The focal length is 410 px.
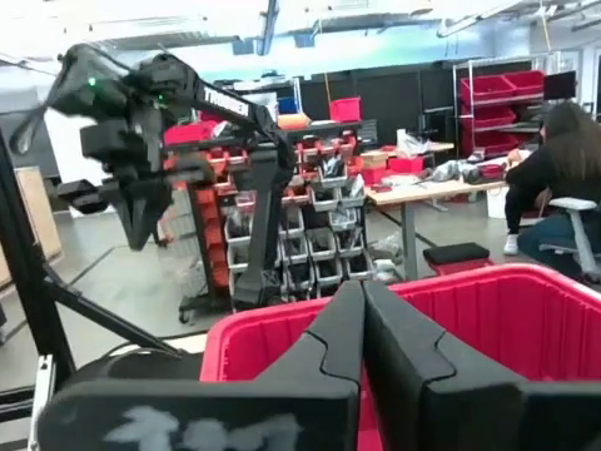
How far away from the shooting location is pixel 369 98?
15.816 ft

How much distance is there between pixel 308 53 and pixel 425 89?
156.2cm

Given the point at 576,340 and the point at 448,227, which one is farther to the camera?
the point at 448,227

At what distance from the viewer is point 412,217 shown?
8.960 feet

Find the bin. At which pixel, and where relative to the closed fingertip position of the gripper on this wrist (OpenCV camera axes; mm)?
[545,312], offset (294, 91, 385)

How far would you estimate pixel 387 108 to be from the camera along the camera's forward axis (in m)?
4.853

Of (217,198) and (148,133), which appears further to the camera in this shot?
(217,198)

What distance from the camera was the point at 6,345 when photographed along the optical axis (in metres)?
2.838

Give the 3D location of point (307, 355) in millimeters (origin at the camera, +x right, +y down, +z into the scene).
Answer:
(1, 21, 64)

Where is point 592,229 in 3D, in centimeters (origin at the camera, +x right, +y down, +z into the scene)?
(138.4, 2.1, 183.7)

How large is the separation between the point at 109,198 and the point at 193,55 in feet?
17.361

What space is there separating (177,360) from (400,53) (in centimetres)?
543.2

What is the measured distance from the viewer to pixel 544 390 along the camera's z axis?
3.3 cm

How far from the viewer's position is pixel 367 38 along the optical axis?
525.1 cm

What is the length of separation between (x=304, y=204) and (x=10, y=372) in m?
2.011

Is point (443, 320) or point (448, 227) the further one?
point (448, 227)

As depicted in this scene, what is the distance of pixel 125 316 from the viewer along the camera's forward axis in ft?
9.786

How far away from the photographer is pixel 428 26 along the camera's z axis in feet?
17.333
